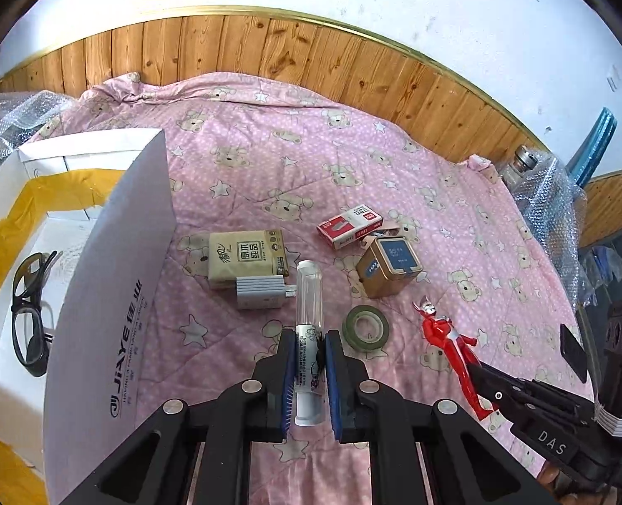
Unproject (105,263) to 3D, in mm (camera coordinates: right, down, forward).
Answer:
(-120, 4, 114)

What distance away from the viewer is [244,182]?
32.9 cm

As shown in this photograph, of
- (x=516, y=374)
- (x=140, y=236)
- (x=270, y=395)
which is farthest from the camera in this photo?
(x=516, y=374)

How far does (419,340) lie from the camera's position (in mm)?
253

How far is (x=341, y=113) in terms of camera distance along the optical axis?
18.77 inches

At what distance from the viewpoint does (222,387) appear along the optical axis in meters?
0.18

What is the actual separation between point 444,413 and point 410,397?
0.19 meters

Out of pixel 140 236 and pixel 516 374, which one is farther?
pixel 516 374

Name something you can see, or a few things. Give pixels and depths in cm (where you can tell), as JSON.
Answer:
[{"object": "white box", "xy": [12, 255]}, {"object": "tissue pack", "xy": [246, 255], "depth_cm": 23.3}, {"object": "clear-capped tube", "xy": [308, 321]}, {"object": "glasses", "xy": [30, 305]}]

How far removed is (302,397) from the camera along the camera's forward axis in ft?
0.36

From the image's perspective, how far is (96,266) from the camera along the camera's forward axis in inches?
4.12

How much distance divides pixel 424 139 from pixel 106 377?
0.72 metres

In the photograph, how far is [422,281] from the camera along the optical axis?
0.31 meters

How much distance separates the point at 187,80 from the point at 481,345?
69.9cm

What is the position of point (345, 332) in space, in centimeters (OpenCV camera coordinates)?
(3.3, 7.5, 23.3)

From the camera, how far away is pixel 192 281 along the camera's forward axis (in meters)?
0.23

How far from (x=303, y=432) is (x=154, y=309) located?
170 millimetres
